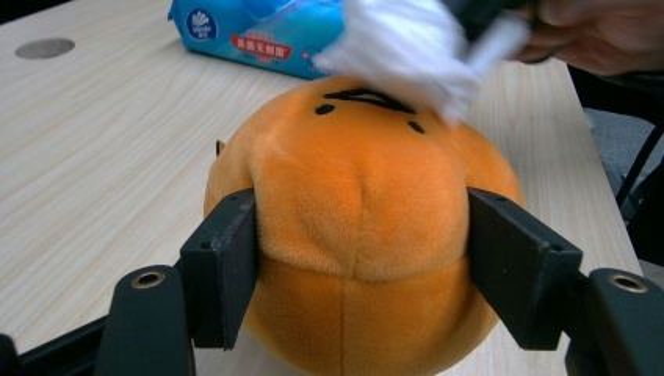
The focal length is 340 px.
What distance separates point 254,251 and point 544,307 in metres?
0.06

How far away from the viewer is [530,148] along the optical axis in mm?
270

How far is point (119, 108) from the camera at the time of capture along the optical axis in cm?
27.3

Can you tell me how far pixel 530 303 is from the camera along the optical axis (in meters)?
0.07

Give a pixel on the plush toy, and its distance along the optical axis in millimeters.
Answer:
(360,227), 76 millimeters

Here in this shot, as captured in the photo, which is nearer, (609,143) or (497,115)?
(497,115)

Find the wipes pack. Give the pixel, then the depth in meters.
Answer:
(259, 32), 0.301 meters

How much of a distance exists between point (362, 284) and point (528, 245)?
1.39 inches

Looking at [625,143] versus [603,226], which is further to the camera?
[625,143]

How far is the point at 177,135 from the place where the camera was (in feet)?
0.83

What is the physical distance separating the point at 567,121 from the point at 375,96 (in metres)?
0.28

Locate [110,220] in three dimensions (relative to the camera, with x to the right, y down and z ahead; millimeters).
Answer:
(-129, 19, 197)

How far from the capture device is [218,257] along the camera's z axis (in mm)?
64

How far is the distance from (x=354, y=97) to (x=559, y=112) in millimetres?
296

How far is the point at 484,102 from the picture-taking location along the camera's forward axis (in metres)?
0.31

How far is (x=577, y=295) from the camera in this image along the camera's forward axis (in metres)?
0.06

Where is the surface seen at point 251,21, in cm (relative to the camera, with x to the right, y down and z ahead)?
(-7.1, -14.7, 29.8)

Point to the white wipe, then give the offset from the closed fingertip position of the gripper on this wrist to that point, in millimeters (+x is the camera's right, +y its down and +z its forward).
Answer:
[407, 52], offset (11, -44, -23)

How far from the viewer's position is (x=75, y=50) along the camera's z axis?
1.100 ft

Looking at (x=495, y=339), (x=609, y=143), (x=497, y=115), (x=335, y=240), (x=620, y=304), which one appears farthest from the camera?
(x=609, y=143)
